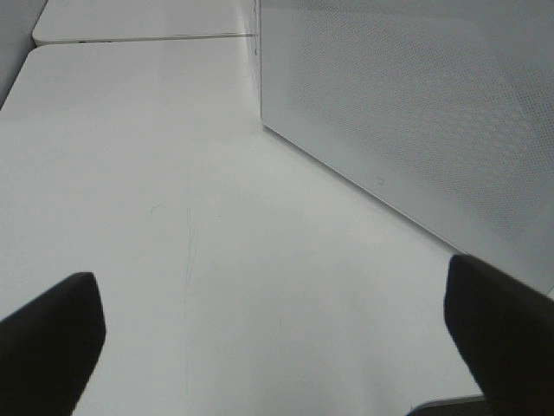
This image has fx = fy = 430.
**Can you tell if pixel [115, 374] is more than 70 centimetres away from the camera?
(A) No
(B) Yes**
(A) No

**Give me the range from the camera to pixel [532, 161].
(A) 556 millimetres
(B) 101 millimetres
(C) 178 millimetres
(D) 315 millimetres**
(D) 315 millimetres

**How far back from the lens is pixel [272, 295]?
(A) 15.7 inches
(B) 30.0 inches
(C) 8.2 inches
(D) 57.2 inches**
(A) 15.7 inches

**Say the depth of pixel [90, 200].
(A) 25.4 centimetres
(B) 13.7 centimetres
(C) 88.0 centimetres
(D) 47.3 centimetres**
(D) 47.3 centimetres

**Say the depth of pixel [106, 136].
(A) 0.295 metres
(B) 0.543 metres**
(B) 0.543 metres

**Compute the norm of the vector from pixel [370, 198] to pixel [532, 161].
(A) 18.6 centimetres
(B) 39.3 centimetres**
(A) 18.6 centimetres

